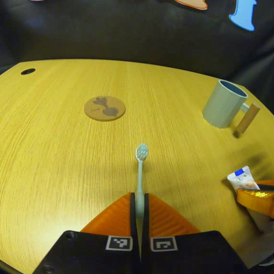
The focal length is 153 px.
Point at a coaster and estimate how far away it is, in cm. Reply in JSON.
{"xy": [105, 108], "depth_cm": 27.4}
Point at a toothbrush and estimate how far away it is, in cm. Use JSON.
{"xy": [140, 168], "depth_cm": 17.0}
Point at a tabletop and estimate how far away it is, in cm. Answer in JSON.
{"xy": [27, 159], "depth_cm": 16.7}
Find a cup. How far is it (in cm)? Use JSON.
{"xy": [223, 110], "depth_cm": 27.2}
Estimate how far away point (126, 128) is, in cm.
25.1
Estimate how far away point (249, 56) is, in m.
0.472
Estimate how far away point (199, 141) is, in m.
0.257
